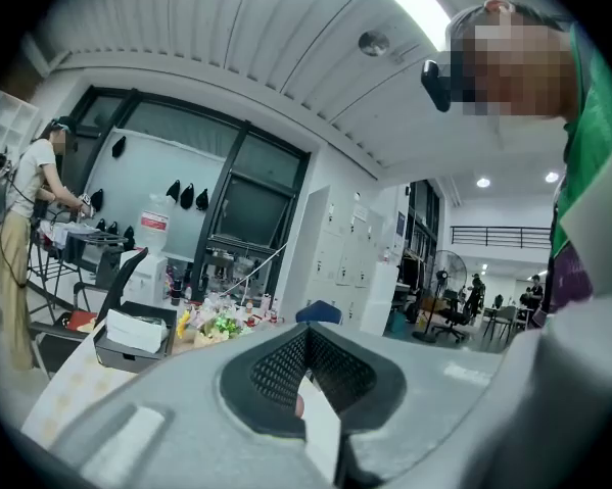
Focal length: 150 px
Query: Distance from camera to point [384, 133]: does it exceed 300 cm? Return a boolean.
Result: False
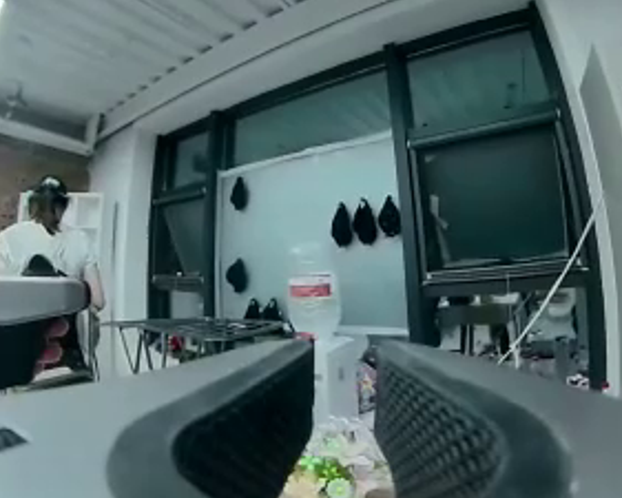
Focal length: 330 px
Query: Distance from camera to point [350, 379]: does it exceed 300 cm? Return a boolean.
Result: False
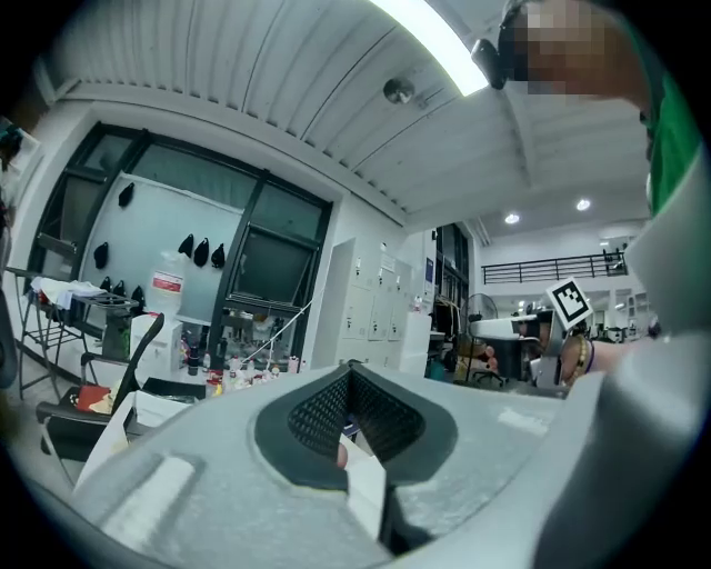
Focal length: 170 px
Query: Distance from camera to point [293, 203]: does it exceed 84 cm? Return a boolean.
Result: True
